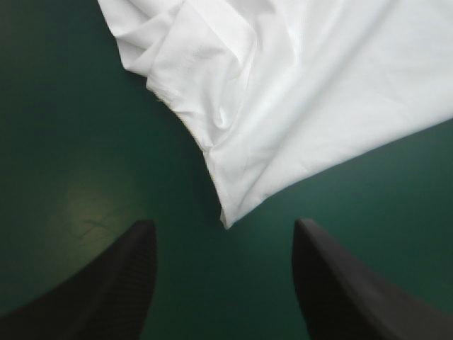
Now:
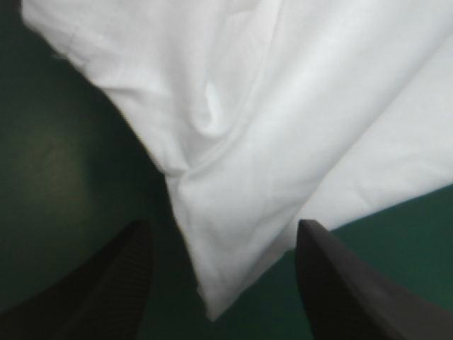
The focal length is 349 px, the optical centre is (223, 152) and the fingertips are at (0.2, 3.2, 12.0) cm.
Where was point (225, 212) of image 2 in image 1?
[230, 164]
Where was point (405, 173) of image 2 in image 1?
[324, 152]
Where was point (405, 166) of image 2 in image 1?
[324, 148]
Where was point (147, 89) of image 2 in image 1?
[195, 111]
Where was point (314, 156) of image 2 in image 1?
[269, 137]
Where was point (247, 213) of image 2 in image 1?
[240, 163]
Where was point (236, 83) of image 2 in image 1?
[232, 106]
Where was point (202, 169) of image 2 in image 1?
[219, 145]
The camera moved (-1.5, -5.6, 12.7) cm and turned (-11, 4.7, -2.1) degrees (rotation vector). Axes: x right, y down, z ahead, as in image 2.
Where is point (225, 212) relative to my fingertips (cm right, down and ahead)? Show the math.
Match in image 1: (230, 164)
Lens distortion: small
With the camera's turn undone = (230, 164) rotated by (11, -4.7, 2.1) degrees = (202, 96)
Parallax in y = 96 - 212 = -116 px
Pixels from centre = 96 - 152 = -56 px
Depth = (focal length × move down - pixels from centre × move ahead) / parallax = (349 × (-5.6) - (-56) × 12.7) / (-116) = (-1954.4 - (-711.2)) / (-116) = -1243.2 / (-116) = 10.7 cm
Right of the camera = (x - centre x) × depth / focal length = (225 - 223) × 10.7 / 349 = 0.1 cm
Down from the camera = (y - centre y) × depth / focal length = (212 - 152) × 10.7 / 349 = 1.8 cm
Offset = (right, down, depth) - fingertips = (0.1, 1.8, 10.7) - (0.2, 3.2, 12.0) = (-0.1, -1.4, -1.3) cm
If I closed now, would that point be between the fingertips? maybe
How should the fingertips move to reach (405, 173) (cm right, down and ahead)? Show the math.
Match in image 1: (324, 152)
Lens distortion: small
With the camera's turn undone = (324, 152) rotated by (11, -4.7, 2.1) degrees = (296, 88)
Parallax in x = 296 - 405 = -109 px
Pixels from centre = 296 - 223 = 73 px
Depth = (focal length × move right - pixels from centre × move ahead) / parallax = (349 × (-1.5) - 73 × 12.7) / (-109) = (-523.5 - 927.1) / (-109) = -1450.6 / (-109) = 13.3 cm
Right of the camera = (x - centre x) × depth / focal length = (405 - 223) × 13.3 / 349 = 6.9 cm
Down from the camera = (y - centre y) × depth / focal length = (173 - 152) × 13.3 / 349 = 0.8 cm
Offset = (right, down, depth) - fingertips = (6.9, 0.8, 13.3) - (0.2, 3.2, 12.0) = (6.7, -2.4, 1.3) cm
If I closed now, would that point be between the fingertips? no
